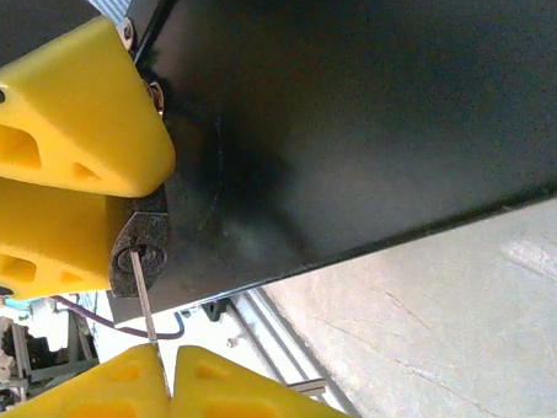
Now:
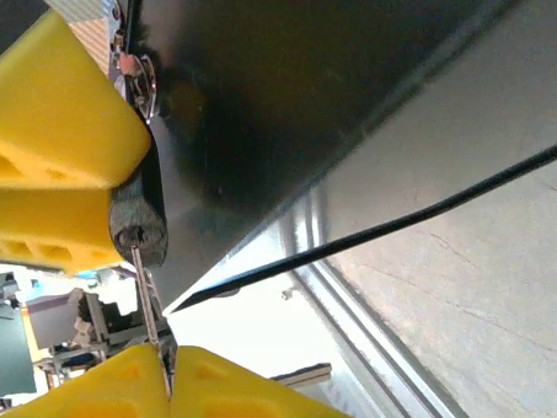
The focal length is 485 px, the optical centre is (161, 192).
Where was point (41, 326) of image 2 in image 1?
out of view
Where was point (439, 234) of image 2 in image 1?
[394, 293]
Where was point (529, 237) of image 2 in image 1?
[481, 303]
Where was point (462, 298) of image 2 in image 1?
[412, 358]
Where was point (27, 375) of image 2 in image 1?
out of view
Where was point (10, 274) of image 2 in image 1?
out of view
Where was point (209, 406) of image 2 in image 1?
on the gripper
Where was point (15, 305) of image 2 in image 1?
out of view
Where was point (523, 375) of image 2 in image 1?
out of view
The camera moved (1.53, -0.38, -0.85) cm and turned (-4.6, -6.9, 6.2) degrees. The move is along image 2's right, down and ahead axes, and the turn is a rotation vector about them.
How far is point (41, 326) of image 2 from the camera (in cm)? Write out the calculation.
In image 1: out of view, so can't triangulate
Estimated depth: about 419.7 cm
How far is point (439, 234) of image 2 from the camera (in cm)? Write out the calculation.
In image 1: (394, 293)
Lens distortion: small
Corrected for the turn = (394, 293) rotated by (4.6, 6.9, -6.2) degrees = (476, 228)
Shift in x = 476 - 439 = 37 px
Pixels from centre = 476 - 161 = 315 px
Depth = (focal length * move right - pixels from centre * move ahead) / shift = (485 * 1.53 - 315 * (-0.85)) / 37 = (742.05 - (-267.75)) / 37 = 1009.8 / 37 = 27.3 cm
